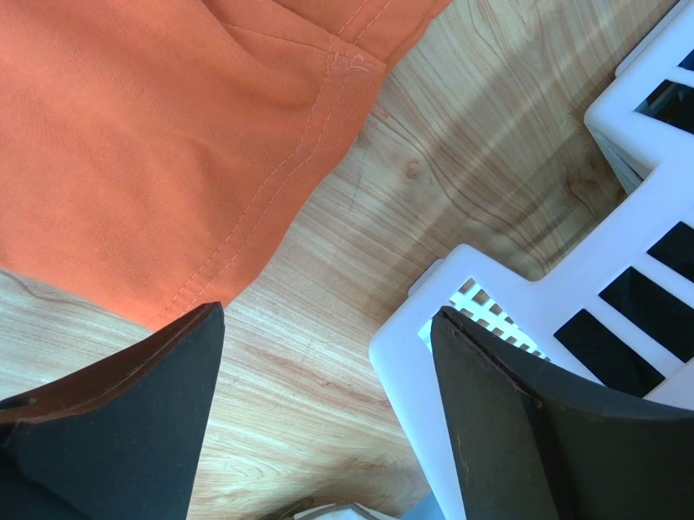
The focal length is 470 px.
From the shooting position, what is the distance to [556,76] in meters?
0.198

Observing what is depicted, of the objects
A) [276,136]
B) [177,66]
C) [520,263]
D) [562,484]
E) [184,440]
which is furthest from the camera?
[520,263]

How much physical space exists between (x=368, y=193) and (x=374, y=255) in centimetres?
3.4

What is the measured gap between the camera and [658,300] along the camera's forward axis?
148mm

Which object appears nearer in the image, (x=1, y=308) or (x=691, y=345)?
(x=691, y=345)

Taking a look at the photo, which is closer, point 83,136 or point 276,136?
point 83,136

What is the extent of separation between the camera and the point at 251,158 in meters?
0.156

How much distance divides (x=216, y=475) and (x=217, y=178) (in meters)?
0.193

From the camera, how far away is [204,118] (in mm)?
142

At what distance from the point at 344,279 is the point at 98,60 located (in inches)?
5.21

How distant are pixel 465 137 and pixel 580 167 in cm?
7.8

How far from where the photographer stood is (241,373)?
0.226 m

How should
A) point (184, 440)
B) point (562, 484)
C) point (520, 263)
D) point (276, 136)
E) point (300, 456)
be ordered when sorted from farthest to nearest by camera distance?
point (300, 456) > point (520, 263) > point (276, 136) > point (184, 440) > point (562, 484)

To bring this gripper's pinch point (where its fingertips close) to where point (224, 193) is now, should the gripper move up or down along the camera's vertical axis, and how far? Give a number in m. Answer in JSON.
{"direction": "up", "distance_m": 0.040}

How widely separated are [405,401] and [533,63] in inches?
5.88

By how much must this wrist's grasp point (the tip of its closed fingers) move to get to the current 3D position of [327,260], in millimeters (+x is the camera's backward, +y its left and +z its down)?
(-58, 2, -16)

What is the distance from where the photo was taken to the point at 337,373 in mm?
257

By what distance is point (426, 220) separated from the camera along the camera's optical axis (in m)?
0.217

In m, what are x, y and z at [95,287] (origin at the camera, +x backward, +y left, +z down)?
(-0.162, 0.090, 0.010)

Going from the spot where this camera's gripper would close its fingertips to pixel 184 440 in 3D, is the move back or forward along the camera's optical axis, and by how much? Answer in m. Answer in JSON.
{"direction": "back", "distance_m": 0.038}

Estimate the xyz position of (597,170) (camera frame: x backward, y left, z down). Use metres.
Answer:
(-0.245, -0.129, -0.046)

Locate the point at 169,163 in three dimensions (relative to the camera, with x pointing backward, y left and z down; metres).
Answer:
(-0.147, 0.057, -0.031)

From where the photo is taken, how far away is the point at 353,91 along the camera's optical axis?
15.3cm

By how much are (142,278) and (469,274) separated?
0.130 meters

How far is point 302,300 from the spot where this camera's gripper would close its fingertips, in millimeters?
67

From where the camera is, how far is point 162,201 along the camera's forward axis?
15.4cm
